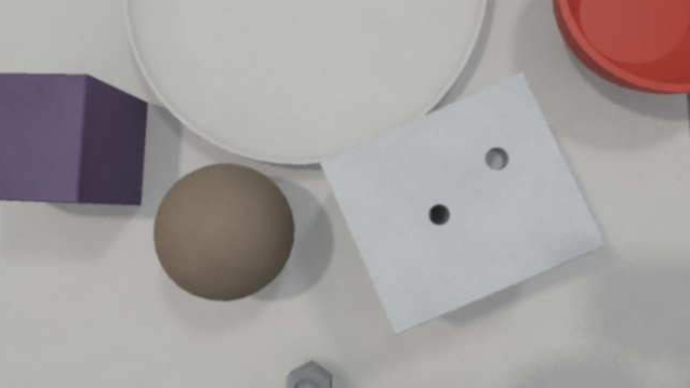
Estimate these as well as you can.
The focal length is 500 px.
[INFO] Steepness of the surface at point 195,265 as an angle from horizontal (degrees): 24
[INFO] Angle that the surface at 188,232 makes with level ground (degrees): 9
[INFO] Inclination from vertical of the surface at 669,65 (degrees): 47
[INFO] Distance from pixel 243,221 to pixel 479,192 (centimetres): 8
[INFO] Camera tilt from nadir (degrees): 5
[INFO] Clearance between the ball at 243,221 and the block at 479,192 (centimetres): 2
